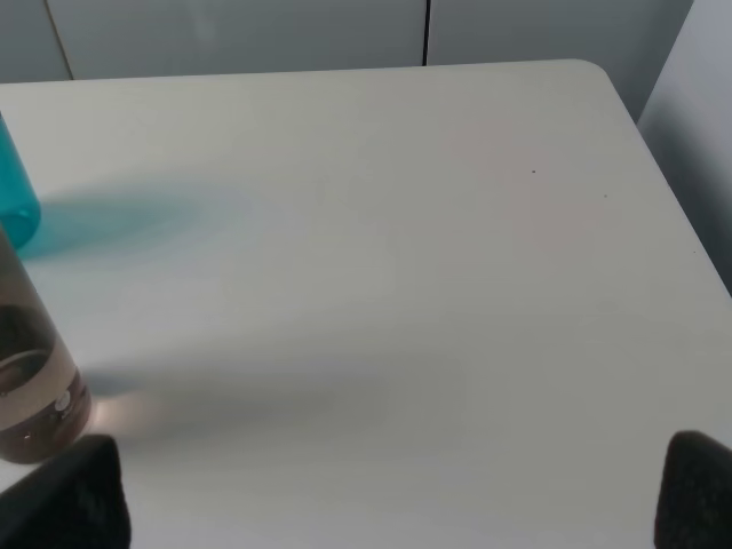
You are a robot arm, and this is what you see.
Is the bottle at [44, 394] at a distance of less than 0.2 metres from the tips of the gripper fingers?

no

